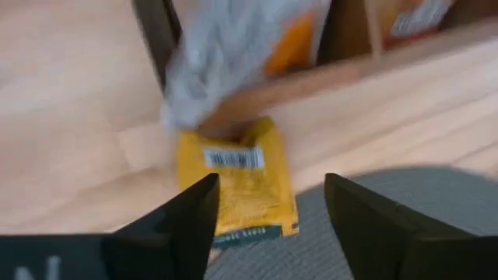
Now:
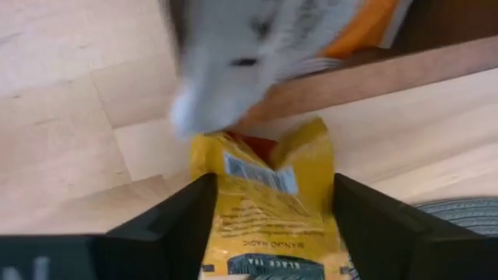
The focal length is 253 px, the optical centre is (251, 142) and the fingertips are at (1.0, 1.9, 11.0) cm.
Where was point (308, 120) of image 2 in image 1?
[260, 119]
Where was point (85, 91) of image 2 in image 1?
[88, 107]
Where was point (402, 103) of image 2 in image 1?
[332, 102]
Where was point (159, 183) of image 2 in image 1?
[155, 172]
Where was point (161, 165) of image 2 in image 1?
[154, 157]
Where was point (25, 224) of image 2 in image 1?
[49, 210]
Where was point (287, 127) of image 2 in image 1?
[245, 125]
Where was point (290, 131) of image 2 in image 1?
[248, 127]
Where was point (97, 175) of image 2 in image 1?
[105, 168]
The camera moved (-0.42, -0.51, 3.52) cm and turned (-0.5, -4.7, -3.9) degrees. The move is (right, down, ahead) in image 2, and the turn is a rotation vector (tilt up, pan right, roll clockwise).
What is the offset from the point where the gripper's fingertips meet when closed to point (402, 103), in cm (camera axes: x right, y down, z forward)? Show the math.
In image 1: (332, 102)
Lens distortion: small
Corrected for the turn = (332, 102) rotated by (0.5, 4.7, 3.9) degrees = (358, 105)
Parallax in x = 358 - 402 = -44 px
Pixels from centre = 358 - 251 = 107 px
Depth = (focal length * move right - pixels from centre * move ahead) / parallax = (253 * (-0.42) - 107 * 3.52) / (-44) = (-106.26 - 376.64) / (-44) = -482.9 / (-44) = 11.0 cm
Right of the camera = (x - centre x) * depth / focal length = (402 - 251) * 11.0 / 253 = 6.6 cm
Down from the camera = (y - centre y) * depth / focal length = (103 - 142) * 11.0 / 253 = -1.7 cm
From the fingertips = (right, down, depth) - fingertips = (6.6, -1.7, 11.0) - (1.0, 1.9, 11.0) = (5.6, -3.6, 0.0) cm
Between the fingers? no
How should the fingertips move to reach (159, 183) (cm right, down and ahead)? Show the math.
In image 1: (155, 172)
Lens distortion: small
Corrected for the turn = (155, 172) rotated by (0.5, 4.7, 3.9) degrees = (176, 163)
Parallax in y = 163 - 183 = -20 px
Pixels from centre = 163 - 142 = 21 px
Depth = (focal length * move down - pixels from centre * move ahead) / parallax = (253 * (-0.51) - 21 * 3.52) / (-20) = (-129.03 - 73.92) / (-20) = -202.95 / (-20) = 10.1 cm
Right of the camera = (x - centre x) * depth / focal length = (159 - 251) * 10.1 / 253 = -3.7 cm
Down from the camera = (y - centre y) * depth / focal length = (183 - 142) * 10.1 / 253 = 1.6 cm
From the fingertips = (right, down, depth) - fingertips = (-3.7, 1.6, 10.1) - (1.0, 1.9, 11.0) = (-4.7, -0.3, -0.9) cm
Between the fingers? maybe
